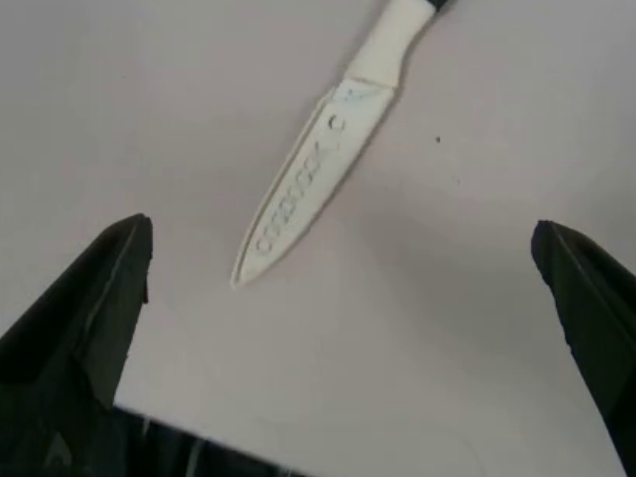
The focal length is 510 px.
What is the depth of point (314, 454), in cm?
25.0
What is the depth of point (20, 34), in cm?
28.3
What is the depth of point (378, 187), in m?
0.245
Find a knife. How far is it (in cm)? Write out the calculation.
Pixel: (326, 164)
Endpoints: (316, 105), (370, 138)
Size in the image = sqrt((370 - 316)^2 + (138 - 105)^2) = 63 px
Actual size ≈ 3.1 cm
Distance from the camera = focal length * actual size / size in the image = 510 * 3.1 / 63 = 25.1 cm
